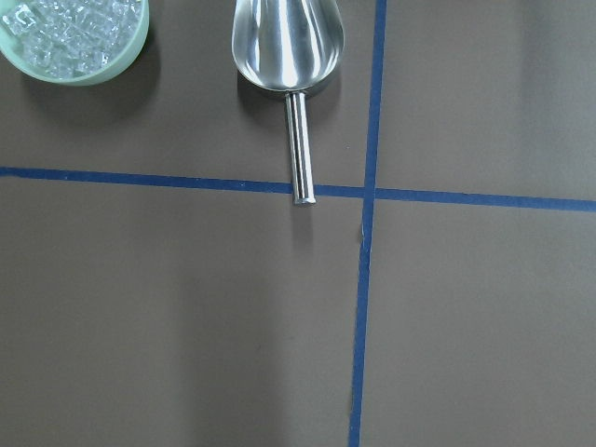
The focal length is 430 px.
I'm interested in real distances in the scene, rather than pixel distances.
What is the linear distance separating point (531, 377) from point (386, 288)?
0.504 feet

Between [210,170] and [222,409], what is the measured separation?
0.728 feet

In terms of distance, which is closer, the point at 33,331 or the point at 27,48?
the point at 27,48

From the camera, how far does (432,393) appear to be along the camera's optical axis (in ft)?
1.287

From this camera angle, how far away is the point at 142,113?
409mm

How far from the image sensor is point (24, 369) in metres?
0.405

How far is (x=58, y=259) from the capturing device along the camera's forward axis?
0.408m

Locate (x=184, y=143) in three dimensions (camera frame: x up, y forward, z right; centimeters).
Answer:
(7.4, 40.7, -10.8)

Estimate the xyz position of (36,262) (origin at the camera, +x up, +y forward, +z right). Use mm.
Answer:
(-38, 409, -249)

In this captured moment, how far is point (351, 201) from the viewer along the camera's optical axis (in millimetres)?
401

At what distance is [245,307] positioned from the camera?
40.1 centimetres

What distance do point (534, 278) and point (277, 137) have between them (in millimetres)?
270

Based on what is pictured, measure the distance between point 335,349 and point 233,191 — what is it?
0.175 m

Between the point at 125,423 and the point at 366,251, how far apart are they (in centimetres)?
27.6

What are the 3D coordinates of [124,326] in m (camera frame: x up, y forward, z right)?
(-0.098, 0.404, -0.164)

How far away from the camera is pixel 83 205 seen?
16.10 inches

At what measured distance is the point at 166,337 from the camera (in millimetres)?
402

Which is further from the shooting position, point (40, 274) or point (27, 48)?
point (40, 274)

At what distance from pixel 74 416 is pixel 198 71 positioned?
1.135ft

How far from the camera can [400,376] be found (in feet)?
1.292

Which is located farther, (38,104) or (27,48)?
(38,104)
